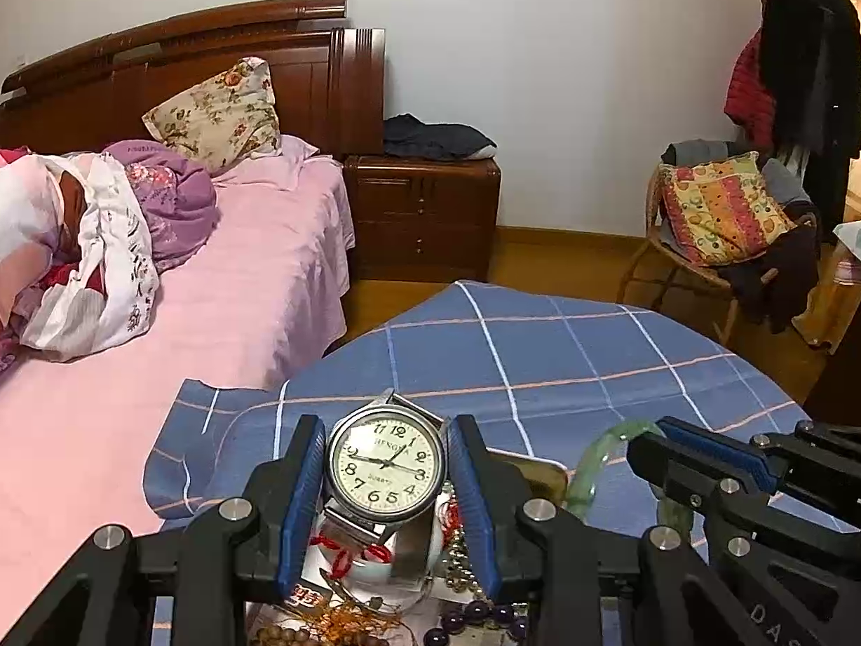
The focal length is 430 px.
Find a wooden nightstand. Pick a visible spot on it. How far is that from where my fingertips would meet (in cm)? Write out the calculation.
Where the fingertips would meet: pixel (382, 429), depth ~ 13.1 cm
Wooden nightstand: pixel (423, 219), depth ~ 147.8 cm
Ahead = object depth - fingertip depth = 147.8 - 13.1 = 134.7 cm
Right of the fingertips ~ 14.1 cm
Down from the fingertips ~ -37.4 cm
Distance = sqrt(ahead**2 + right**2 + down**2) = sqrt(134.7**2 + 14.1**2 + (-37.4)**2) = 140.5 cm
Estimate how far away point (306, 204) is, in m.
1.100
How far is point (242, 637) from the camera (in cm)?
5.1
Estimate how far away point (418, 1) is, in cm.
135.0
